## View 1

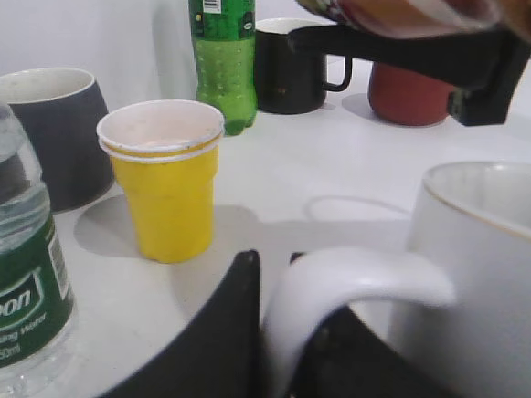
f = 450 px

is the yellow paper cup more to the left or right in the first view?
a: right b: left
b
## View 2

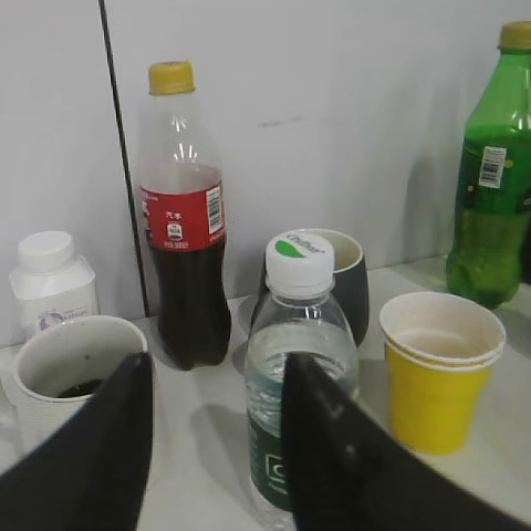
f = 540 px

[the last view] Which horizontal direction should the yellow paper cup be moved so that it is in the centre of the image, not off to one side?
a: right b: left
b
